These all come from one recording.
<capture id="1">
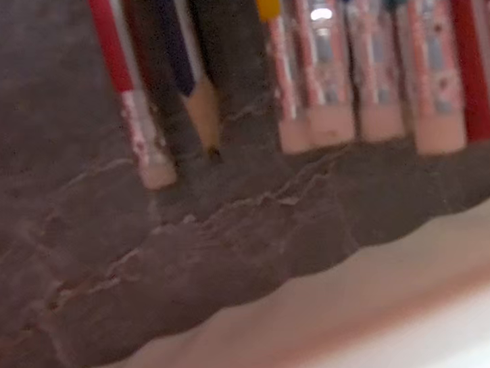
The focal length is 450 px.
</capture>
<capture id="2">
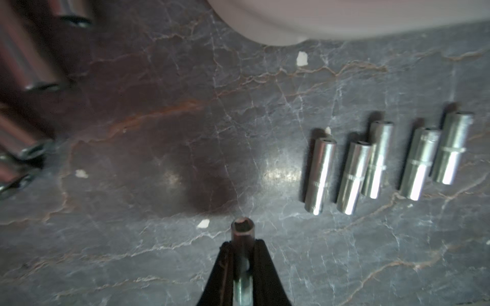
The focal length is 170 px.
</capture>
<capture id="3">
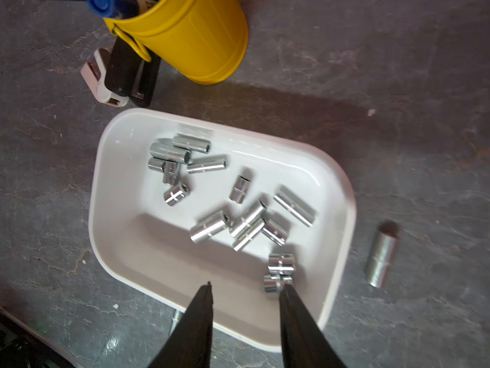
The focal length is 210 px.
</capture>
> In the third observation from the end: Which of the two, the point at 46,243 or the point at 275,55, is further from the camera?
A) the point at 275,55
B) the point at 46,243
B
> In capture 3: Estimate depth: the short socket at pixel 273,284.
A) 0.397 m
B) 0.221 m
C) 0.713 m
B
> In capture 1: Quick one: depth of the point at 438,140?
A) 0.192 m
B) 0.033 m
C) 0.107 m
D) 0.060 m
D
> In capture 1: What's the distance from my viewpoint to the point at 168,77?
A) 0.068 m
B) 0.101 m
B
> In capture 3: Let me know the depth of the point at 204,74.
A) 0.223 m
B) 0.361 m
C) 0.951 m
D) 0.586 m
A
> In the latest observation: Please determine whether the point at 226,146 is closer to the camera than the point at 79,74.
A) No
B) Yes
B
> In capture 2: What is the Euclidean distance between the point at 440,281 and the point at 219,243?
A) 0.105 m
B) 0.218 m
B
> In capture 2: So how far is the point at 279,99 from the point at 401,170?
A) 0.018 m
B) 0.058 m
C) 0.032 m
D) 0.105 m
D
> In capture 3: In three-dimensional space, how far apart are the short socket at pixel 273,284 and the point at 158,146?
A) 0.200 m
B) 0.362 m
A
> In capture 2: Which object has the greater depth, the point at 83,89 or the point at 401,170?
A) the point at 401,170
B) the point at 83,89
A
